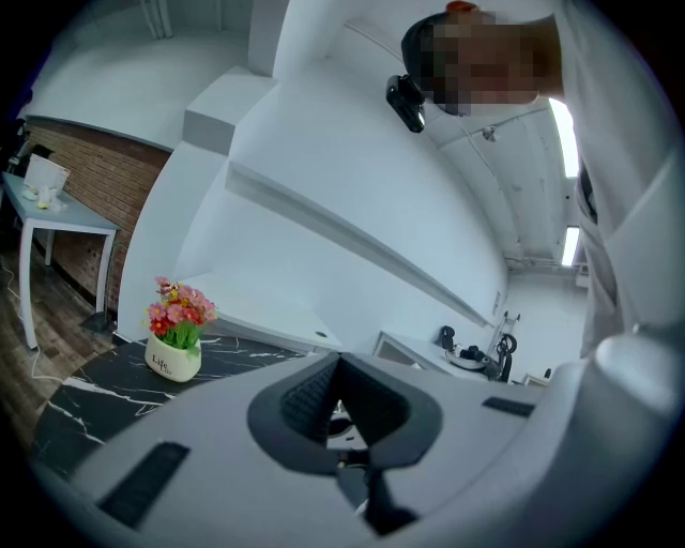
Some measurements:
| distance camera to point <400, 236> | 136.8 centimetres |
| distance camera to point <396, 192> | 130.8 centimetres |
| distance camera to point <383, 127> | 118.8 centimetres |
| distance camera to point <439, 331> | 201.7 centimetres |
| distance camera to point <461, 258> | 184.5 centimetres |
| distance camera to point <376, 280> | 147.8 centimetres |
